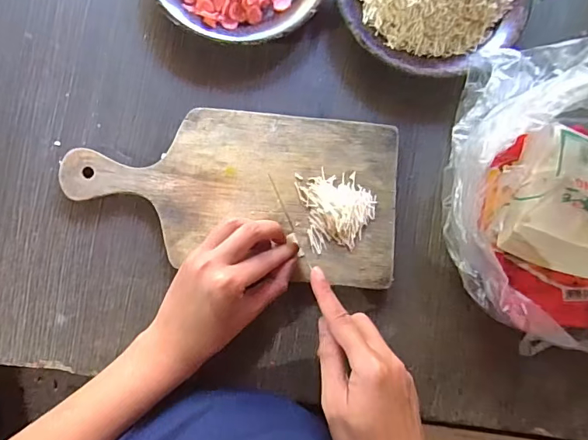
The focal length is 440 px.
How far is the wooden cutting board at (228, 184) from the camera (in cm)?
42.3
